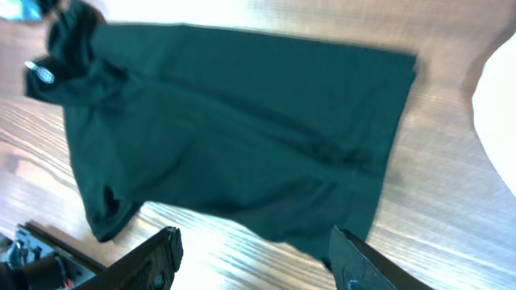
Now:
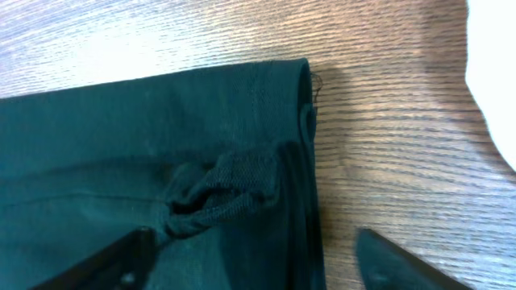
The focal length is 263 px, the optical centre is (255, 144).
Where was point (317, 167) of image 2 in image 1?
[403, 115]
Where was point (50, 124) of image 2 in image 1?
[271, 62]
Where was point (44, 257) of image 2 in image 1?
[247, 125]
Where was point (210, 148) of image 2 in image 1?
[362, 95]
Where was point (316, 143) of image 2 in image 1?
[407, 105]
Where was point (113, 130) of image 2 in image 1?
[311, 74]
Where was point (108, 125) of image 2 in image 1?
[309, 71]
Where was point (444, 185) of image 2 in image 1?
[452, 132]
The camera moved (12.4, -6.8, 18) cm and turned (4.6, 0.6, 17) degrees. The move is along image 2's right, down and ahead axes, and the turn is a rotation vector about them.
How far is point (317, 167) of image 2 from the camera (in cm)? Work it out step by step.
Same point in image 1: (403, 115)
Lens distortion: small
Without the rotation = (403, 115) rotated by (-4.6, -0.6, -17) degrees = (386, 95)
Disparity in y = 95 - 167 = -72 px
Pixels from centre = 95 - 144 = -49 px
Depth = (focal length * move down - pixels from centre * move ahead) / disparity = (263 * (-6.8) - (-49) * 18) / (-72) = (-1788.4 - (-882)) / (-72) = -906.4 / (-72) = 12.6 cm
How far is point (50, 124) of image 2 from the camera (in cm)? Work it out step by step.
Same point in image 1: (271, 62)
Lens distortion: small
Without the rotation = (271, 62) rotated by (-4.6, -0.6, -17) degrees = (247, 84)
Disparity in x = 247 - 50 = 197 px
Pixels from centre = 247 - 255 = -8 px
Depth = (focal length * move right - pixels from centre * move ahead) / disparity = (263 * 12.4 - (-8) * 18) / 197 = (3261.2 - (-144)) / 197 = 3405.2 / 197 = 17.3 cm
